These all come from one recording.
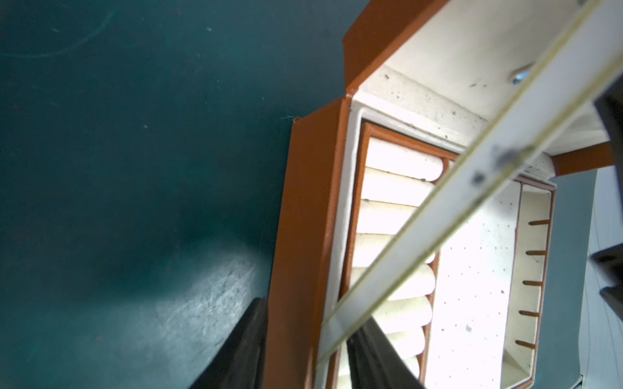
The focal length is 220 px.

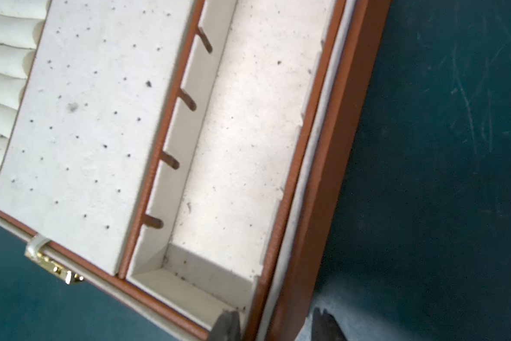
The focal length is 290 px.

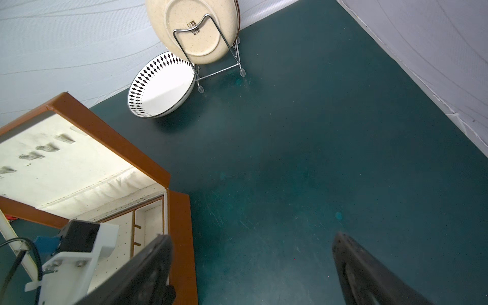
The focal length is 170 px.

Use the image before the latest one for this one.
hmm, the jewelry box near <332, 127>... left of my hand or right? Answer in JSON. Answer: {"value": "right"}
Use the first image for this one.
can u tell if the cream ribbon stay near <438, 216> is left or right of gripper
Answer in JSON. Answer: {"value": "right"}
